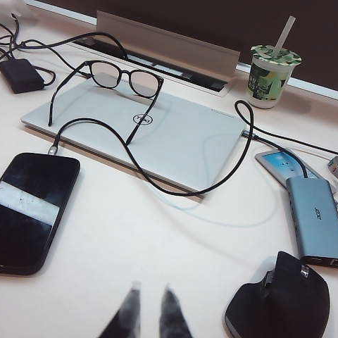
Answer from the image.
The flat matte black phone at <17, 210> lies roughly 30 centimeters from the fingertips.
